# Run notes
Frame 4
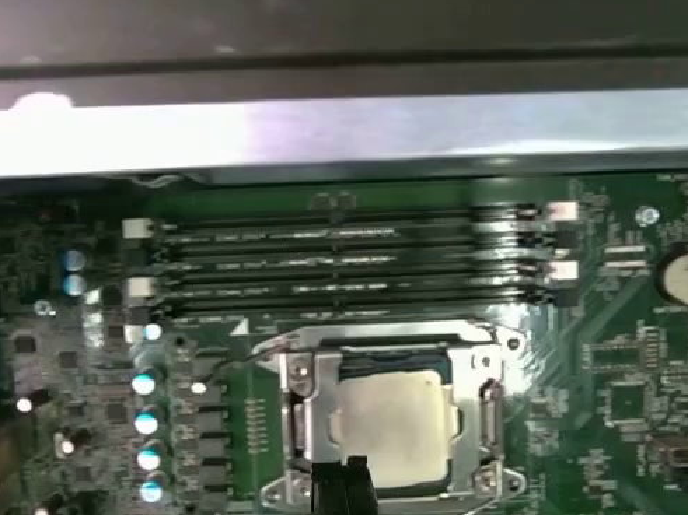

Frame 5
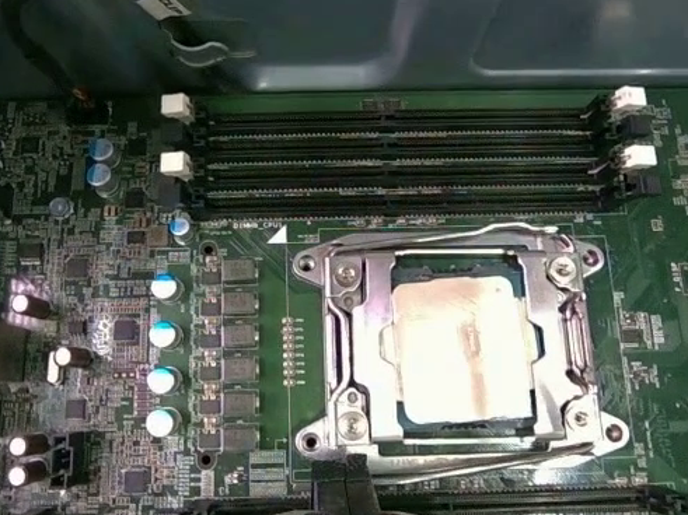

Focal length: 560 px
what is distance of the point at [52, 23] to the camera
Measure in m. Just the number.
0.153
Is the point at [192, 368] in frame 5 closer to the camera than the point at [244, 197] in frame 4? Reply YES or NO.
YES.
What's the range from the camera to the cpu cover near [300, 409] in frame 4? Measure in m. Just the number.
0.204
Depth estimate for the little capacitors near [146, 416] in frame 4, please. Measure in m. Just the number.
0.197
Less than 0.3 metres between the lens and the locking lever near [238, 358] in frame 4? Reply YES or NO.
YES.
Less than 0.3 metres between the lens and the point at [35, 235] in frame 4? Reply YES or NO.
YES.
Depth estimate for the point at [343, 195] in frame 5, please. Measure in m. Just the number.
0.186
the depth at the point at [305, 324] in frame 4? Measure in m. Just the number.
0.208
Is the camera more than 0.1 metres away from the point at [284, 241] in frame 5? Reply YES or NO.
YES.
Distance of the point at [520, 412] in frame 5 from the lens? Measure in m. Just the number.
0.168
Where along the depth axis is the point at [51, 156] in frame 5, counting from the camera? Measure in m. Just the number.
0.184
